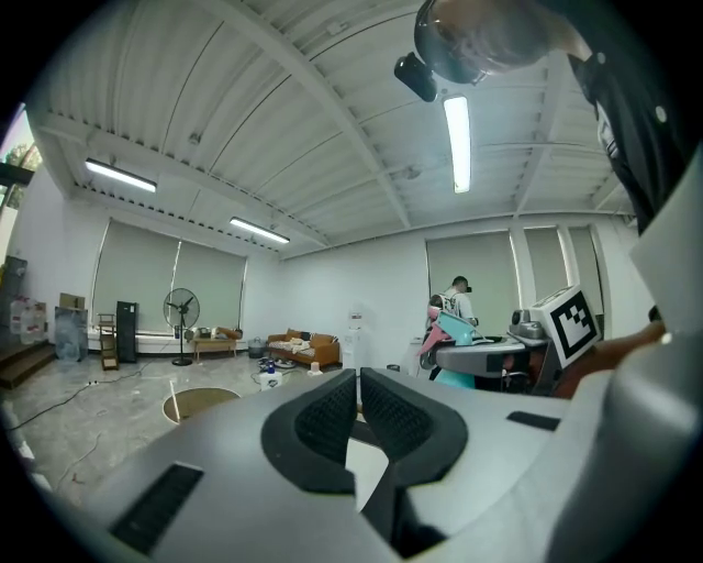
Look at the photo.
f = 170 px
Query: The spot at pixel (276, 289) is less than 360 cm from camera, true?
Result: no
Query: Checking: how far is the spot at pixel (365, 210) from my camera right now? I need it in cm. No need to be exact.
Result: Roughly 270 cm from the viewpoint.
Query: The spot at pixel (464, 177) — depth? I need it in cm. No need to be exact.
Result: 138 cm, roughly.
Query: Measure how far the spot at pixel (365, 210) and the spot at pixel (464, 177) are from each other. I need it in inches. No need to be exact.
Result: Close to 64 in.
